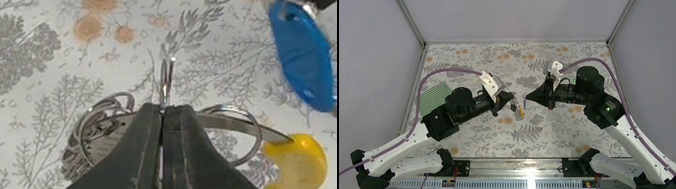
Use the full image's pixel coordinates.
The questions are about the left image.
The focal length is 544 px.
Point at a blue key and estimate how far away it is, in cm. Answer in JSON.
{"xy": [300, 56], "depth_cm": 15.1}
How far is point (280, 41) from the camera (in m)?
0.154
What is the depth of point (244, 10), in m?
0.560
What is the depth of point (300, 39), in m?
0.149
